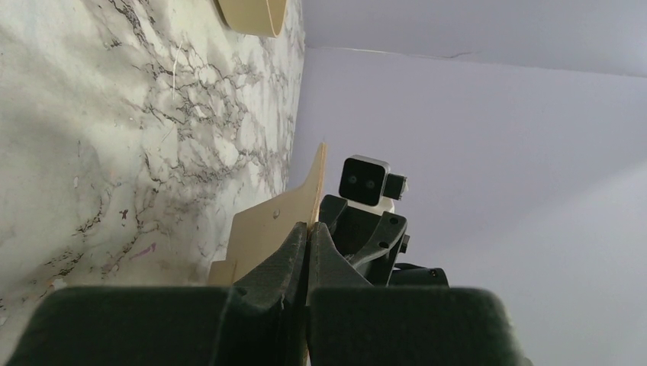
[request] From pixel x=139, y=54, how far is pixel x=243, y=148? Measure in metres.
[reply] 0.212 metres
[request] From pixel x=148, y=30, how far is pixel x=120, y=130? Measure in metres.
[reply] 0.059 metres
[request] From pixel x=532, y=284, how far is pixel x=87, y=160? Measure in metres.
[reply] 0.867 metres
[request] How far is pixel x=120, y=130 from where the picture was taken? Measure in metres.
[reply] 0.163 metres
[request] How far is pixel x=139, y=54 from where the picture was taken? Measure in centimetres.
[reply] 17.2 centimetres
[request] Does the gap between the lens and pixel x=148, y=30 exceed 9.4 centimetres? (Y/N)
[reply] Y
